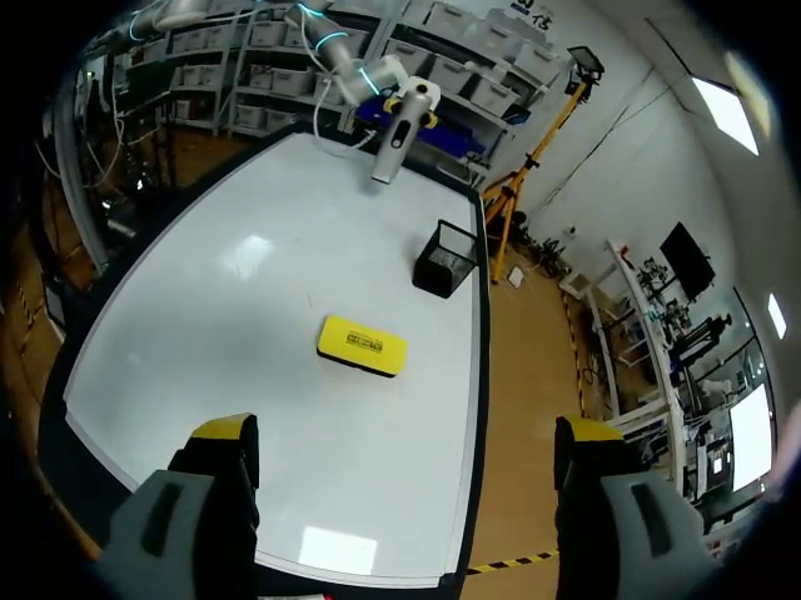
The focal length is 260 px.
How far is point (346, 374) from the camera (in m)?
0.315
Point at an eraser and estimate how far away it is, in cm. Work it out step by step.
Pixel: (361, 346)
Endpoints: (319, 332), (405, 361)
Span in pixels = sqrt((405 - 319)^2 + (361 - 332)^2) = 91 px
True span: about 11.3 cm
Depth = focal length * true span / span in pixels = 260 * 11.3 / 91 = 32.3 cm
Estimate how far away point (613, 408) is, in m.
1.488
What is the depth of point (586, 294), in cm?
232.9
